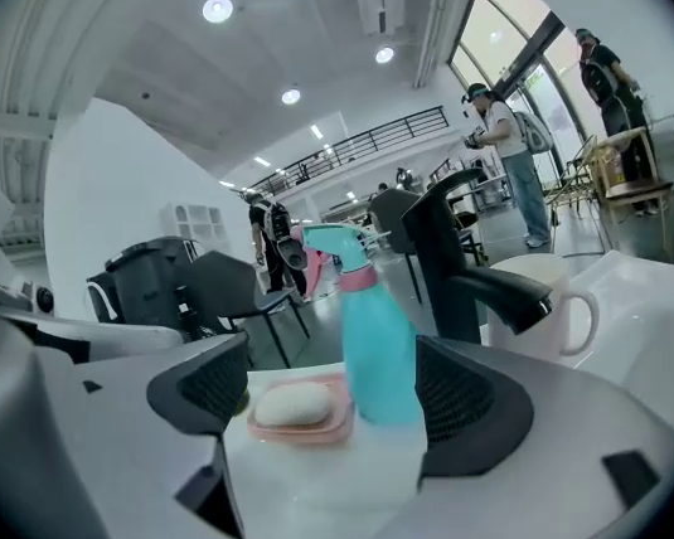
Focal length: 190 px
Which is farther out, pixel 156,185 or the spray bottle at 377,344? Pixel 156,185
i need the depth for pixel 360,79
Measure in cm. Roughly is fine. 404 centimetres
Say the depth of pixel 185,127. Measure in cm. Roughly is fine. 373 centimetres
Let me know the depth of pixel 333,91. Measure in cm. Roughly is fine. 430 centimetres
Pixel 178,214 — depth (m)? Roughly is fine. 2.03 metres
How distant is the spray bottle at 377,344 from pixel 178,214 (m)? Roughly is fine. 2.97 metres
